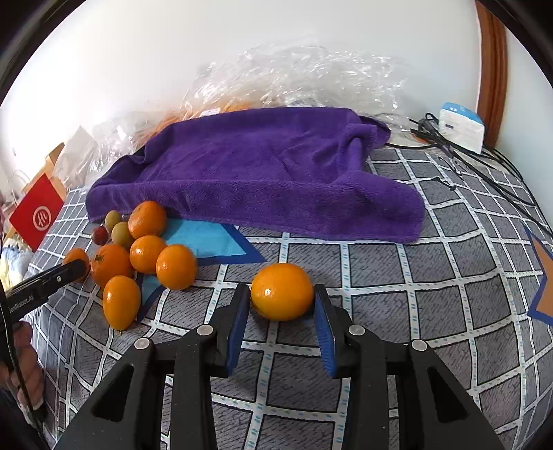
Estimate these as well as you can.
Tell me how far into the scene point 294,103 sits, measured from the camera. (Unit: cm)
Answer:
29.8
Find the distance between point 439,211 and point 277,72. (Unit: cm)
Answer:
37.5
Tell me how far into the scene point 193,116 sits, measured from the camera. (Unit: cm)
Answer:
36.1
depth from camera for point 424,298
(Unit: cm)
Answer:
10.8
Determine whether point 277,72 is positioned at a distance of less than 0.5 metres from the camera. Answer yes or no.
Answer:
yes
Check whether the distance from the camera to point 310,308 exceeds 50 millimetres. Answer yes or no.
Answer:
yes
